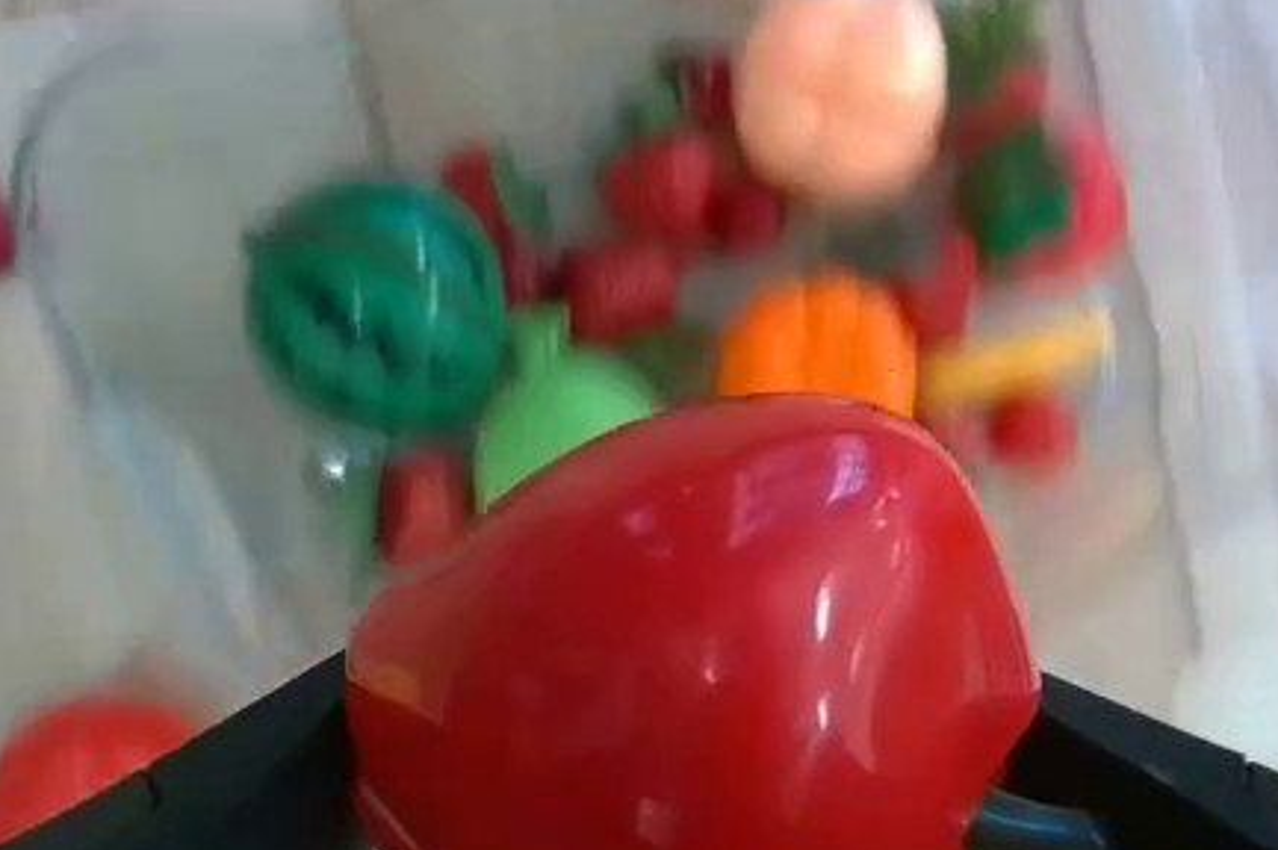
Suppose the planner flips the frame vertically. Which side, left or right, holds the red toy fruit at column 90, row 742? left
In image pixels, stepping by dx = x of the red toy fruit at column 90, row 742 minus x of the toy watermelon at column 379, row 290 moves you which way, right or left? left
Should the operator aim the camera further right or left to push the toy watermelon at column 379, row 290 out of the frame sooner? right
